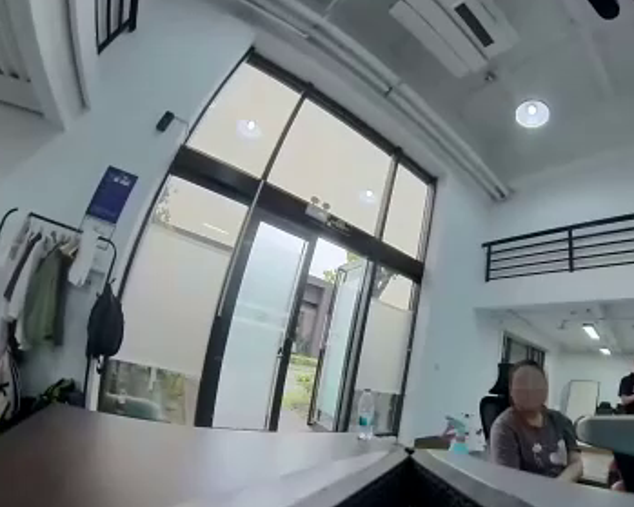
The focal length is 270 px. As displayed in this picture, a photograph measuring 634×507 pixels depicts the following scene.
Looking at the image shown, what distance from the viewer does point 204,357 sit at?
2512 mm

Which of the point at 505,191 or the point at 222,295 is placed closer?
the point at 222,295

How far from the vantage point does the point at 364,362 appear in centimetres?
317.2

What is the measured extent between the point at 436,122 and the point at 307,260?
108.97 inches

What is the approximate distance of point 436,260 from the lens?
12.252ft

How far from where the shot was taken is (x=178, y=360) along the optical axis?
2.419 meters

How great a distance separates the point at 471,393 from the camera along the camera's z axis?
352.6cm

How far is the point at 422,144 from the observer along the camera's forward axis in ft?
13.101

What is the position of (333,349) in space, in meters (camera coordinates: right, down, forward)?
(0.171, 1.226, 3.431)

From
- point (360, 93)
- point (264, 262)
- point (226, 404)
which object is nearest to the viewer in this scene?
point (226, 404)

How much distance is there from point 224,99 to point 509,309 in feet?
16.344

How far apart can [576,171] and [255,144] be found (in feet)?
15.744

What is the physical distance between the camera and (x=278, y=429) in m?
2.751

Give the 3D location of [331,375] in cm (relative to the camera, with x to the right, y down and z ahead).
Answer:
(12.4, 150.9, 326.2)

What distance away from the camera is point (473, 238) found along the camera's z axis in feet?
13.963

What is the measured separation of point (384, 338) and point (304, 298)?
3.817ft

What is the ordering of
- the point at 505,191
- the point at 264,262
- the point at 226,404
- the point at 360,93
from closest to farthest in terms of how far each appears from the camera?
the point at 226,404 → the point at 264,262 → the point at 360,93 → the point at 505,191

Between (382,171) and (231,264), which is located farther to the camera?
(382,171)

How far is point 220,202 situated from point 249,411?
2087 millimetres

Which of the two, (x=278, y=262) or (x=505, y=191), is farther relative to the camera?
(x=505, y=191)

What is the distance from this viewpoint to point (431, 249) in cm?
393.5

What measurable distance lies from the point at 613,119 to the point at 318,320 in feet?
17.448

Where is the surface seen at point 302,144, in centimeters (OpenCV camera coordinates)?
(-21.1, -132.2, 347.0)
